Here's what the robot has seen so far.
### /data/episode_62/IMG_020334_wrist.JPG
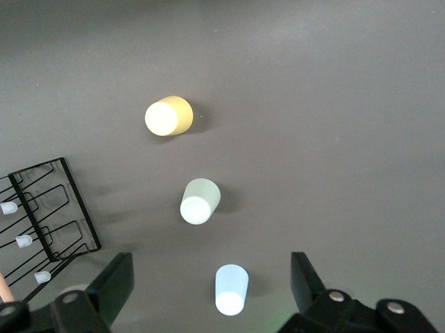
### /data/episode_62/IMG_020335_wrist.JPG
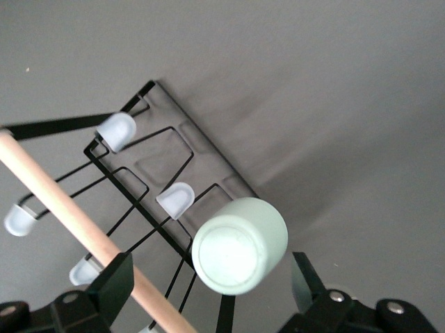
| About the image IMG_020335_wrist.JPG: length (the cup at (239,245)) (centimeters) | 8.3 |
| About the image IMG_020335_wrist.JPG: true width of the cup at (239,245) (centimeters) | 5.7 |
